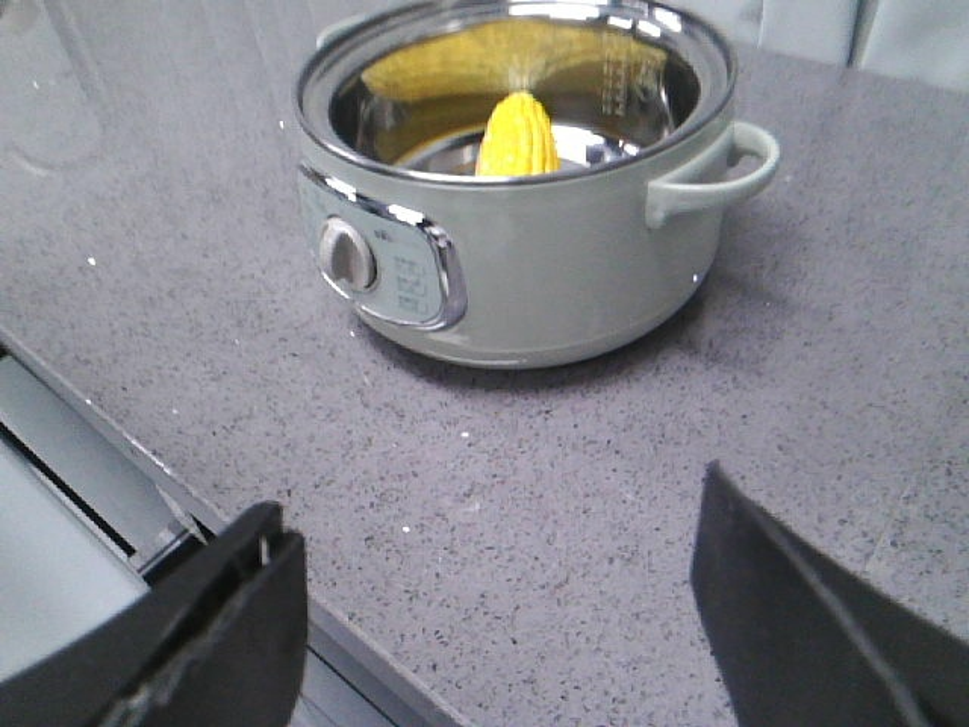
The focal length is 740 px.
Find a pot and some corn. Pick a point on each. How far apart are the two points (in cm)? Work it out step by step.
Pot: at (550, 268), depth ≈ 35.6 cm
Corn: at (520, 143), depth ≈ 44.2 cm
Offset across the image ≈ 8.4 cm
Depth offset = 44.2 - 35.6 = 8.6 cm
Total distance = √(offset across the image² + depth offset²) = √(8.4² + 8.6²) = 12.0 cm
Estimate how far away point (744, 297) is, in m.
0.463
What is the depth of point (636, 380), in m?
0.419
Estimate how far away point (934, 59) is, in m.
0.630
